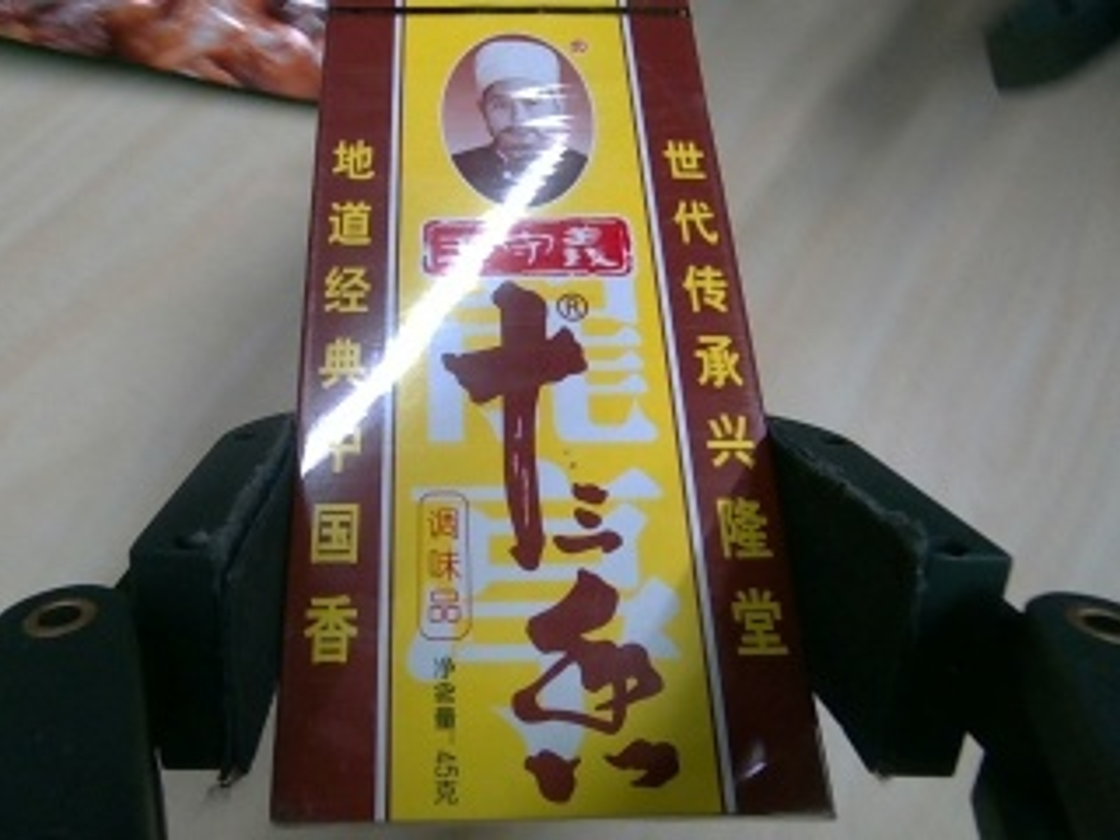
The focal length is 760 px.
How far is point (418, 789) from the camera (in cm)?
6.8
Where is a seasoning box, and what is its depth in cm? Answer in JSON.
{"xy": [540, 642], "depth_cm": 7.3}
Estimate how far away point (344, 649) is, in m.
0.07
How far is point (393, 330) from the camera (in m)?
0.09
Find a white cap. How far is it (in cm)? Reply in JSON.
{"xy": [509, 61], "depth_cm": 10.1}
